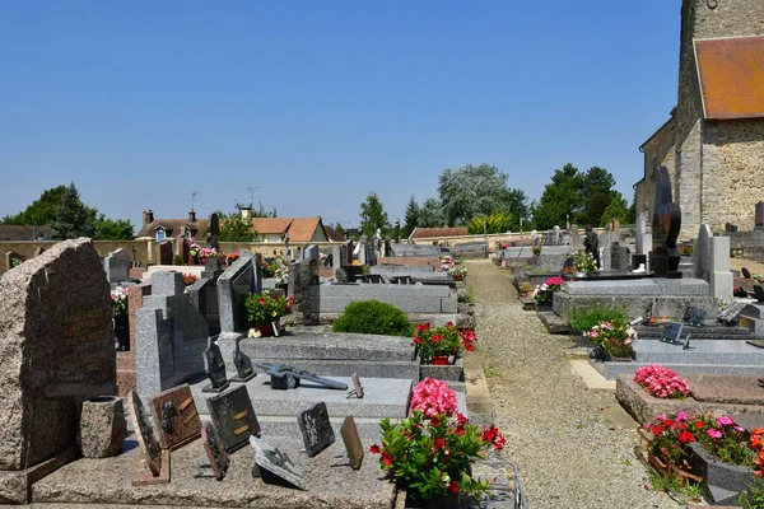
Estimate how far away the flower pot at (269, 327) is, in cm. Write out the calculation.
Edges: (254, 328), (281, 328)
True span ≈ 38.1 cm
Apparent span = 281 − 254 = 27 px
Focal length ≈ 680 px
Distance = focal length × true span ÷ apparent span = 680 × 38.1 ÷ 27 = 959.6 cm
